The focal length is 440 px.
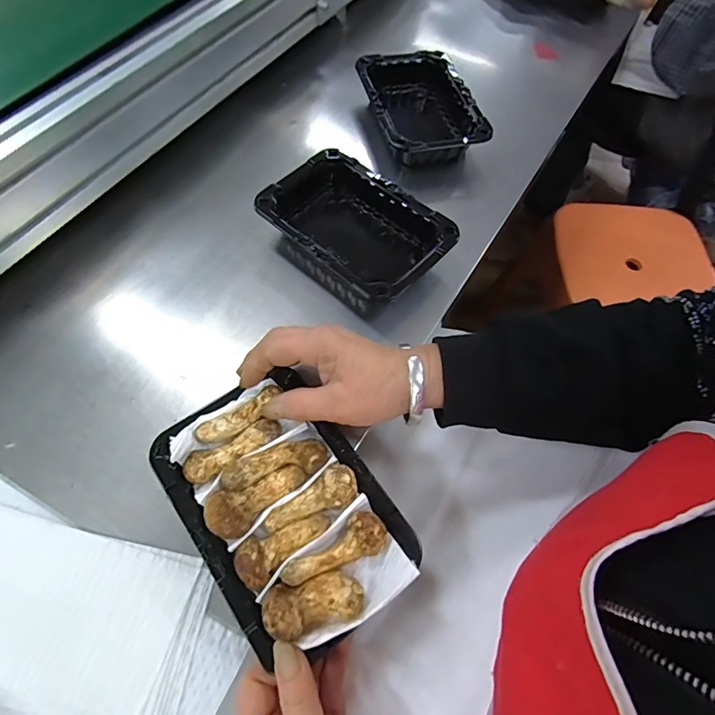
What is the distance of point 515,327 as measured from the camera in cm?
30.3

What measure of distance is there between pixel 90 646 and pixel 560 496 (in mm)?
357

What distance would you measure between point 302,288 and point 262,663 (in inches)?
12.41

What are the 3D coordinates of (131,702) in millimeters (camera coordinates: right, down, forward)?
(-148, 226, 286)

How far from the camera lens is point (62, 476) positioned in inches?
13.85

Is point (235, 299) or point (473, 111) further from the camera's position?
point (473, 111)

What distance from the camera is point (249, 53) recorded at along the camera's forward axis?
53.6 cm

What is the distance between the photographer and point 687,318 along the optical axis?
28.4cm

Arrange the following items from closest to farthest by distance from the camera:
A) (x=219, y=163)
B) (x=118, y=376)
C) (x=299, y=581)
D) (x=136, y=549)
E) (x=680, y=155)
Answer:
(x=299, y=581)
(x=136, y=549)
(x=118, y=376)
(x=219, y=163)
(x=680, y=155)

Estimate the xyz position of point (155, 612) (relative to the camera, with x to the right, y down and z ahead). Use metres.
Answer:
(-0.143, 0.180, 0.308)

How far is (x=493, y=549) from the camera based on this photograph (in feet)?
1.123

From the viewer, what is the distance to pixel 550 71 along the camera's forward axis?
2.254 feet

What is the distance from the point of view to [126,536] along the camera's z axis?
1.082 feet

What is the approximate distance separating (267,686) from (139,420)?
22.7 centimetres

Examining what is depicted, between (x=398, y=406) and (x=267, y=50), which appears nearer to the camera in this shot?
(x=398, y=406)

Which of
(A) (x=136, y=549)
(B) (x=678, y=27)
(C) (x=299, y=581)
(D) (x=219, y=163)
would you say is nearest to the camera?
(C) (x=299, y=581)

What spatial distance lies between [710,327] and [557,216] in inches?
22.89

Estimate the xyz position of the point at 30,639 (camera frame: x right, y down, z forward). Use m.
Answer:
(-0.225, 0.194, 0.300)

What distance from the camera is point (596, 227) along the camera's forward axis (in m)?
0.776

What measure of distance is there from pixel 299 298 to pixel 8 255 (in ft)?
1.018

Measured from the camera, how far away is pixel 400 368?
0.311 metres

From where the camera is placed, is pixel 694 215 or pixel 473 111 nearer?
pixel 473 111

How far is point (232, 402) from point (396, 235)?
261mm
